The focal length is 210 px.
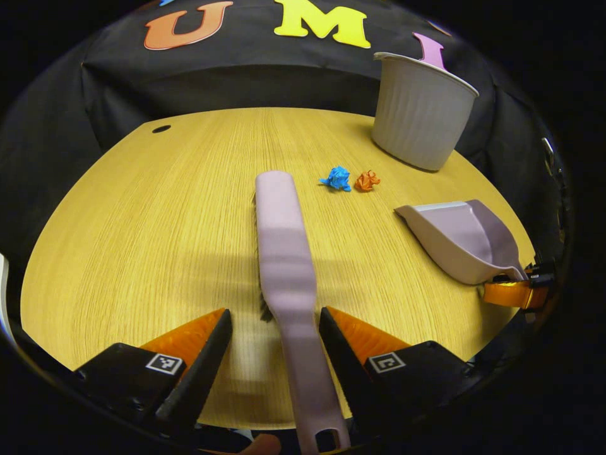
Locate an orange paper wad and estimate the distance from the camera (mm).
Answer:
[366, 181], 241 mm

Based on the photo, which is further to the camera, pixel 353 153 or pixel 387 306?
pixel 353 153

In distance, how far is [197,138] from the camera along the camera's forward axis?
1.037ft

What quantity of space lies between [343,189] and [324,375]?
0.221m

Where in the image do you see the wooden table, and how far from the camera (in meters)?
(141, 221), 0.180 meters

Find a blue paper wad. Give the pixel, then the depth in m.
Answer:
[337, 178], 0.228 m

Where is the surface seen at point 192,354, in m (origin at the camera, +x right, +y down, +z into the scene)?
(-0.053, 0.074, 0.071)

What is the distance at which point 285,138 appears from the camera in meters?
0.328

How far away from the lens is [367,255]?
18.5 cm

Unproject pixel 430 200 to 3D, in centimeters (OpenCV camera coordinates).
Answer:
(19.5, -4.7, 25.9)

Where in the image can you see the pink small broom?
(283, 246)

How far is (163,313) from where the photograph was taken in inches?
4.84

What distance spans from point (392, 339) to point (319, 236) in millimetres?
126

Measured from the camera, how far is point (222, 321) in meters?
0.111

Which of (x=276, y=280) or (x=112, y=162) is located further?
(x=112, y=162)

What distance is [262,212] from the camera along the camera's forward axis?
14.6 cm

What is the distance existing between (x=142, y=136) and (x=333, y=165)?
47.2cm

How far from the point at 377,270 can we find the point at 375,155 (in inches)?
9.79

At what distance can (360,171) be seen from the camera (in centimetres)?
27.9

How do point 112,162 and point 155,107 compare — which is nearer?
point 112,162

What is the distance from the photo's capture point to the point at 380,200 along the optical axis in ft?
0.791
